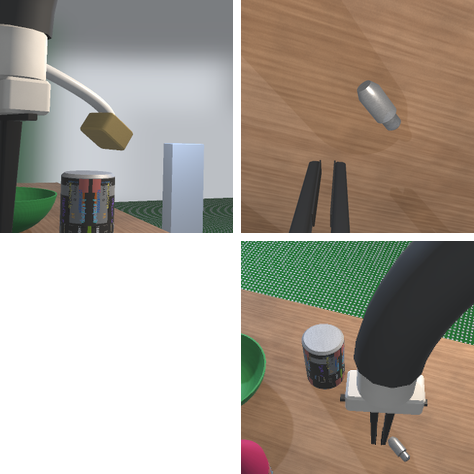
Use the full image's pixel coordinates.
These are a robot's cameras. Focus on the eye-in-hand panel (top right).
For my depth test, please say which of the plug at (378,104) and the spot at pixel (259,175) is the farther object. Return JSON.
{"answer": "spot at pixel (259,175)"}
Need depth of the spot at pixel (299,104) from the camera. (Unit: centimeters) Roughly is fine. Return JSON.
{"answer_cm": 18}
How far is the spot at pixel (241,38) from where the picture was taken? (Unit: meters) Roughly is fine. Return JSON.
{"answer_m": 0.15}
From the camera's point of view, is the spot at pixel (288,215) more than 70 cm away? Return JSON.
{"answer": false}
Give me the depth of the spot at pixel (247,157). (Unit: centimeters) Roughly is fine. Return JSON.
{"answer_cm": 21}
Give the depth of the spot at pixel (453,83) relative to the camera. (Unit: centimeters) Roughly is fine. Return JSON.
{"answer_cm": 17}
